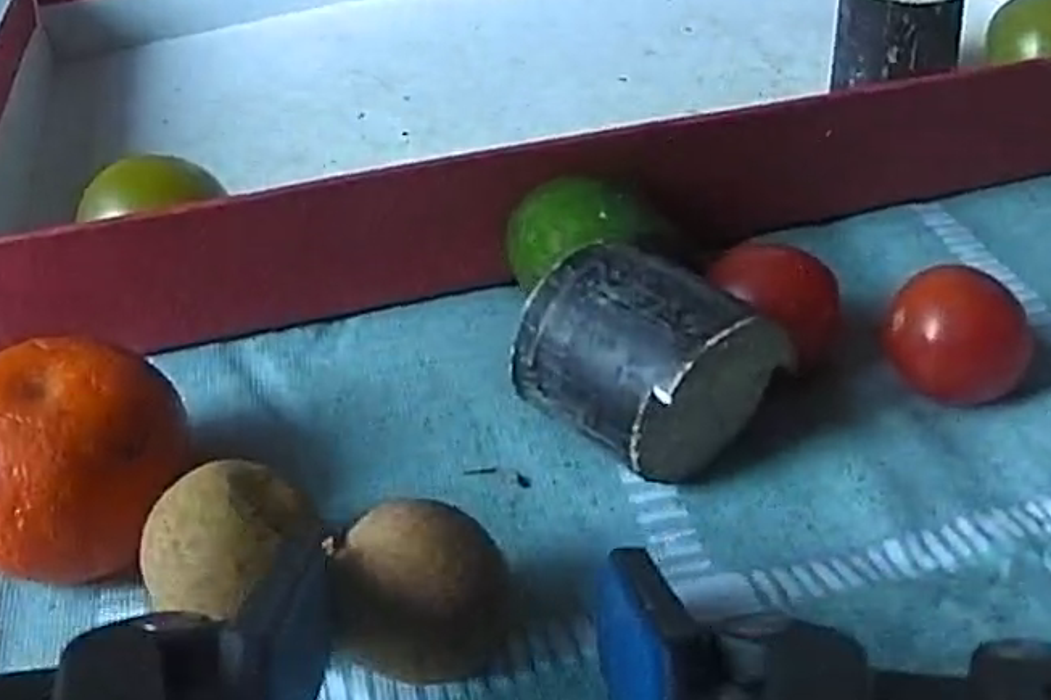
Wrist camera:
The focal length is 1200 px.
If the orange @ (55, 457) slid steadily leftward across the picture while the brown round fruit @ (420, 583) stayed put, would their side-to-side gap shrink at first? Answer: no
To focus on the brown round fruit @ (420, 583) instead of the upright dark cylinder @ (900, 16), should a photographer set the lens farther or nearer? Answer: nearer
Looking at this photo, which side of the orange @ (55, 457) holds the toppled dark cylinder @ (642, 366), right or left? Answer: right
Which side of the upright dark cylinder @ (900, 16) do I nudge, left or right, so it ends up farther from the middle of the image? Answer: left
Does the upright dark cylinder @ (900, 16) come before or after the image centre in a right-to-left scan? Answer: before
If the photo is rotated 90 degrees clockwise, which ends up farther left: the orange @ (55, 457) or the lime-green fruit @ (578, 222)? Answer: the orange
